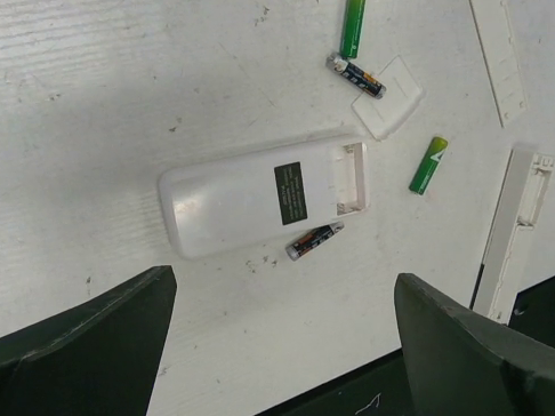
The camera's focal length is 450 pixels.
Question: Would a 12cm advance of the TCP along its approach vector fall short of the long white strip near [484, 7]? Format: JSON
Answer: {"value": true}

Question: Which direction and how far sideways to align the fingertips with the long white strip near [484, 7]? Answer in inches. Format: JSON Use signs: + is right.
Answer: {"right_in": 5.2}

